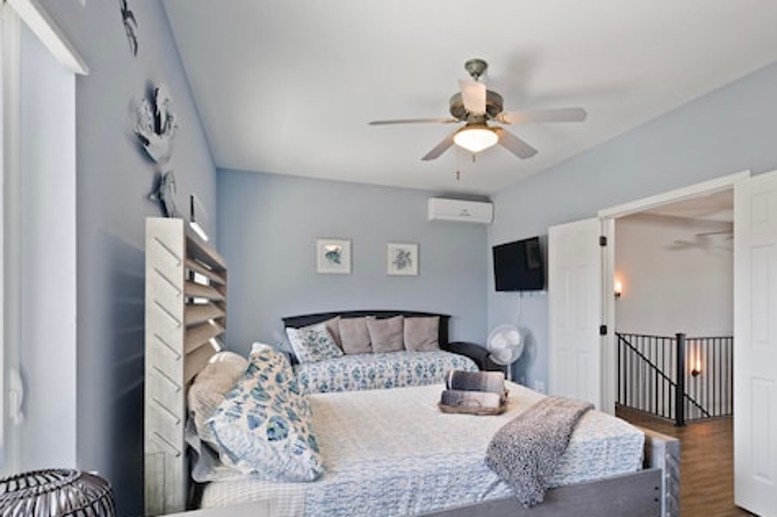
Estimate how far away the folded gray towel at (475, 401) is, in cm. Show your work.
Edges: (438, 402), (504, 406)
True size ≈ 38.1 cm
Size in pixels = sqrt((504 - 438)^2 + (406 - 402)^2) = 66 px
Focal length ≈ 450 px
Distance = focal length * true size / size in pixels = 450 * 38.1 / 66 = 259.8 cm
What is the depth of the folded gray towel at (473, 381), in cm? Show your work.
Edges: (447, 379), (505, 385)
True size ≈ 36.2 cm
Size in pixels = sqrt((505 - 447)^2 + (385 - 379)^2) = 58 px
Distance = focal length * true size / size in pixels = 450 * 36.2 / 58 = 280.9 cm
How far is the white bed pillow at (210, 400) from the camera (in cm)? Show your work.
Edges: (236, 353), (199, 438)
True size ≈ 36.6 cm
Size in pixels = sqrt((236 - 199)^2 + (438 - 353)^2) = 93 px
Distance = focal length * true size / size in pixels = 450 * 36.6 / 93 = 177.1 cm
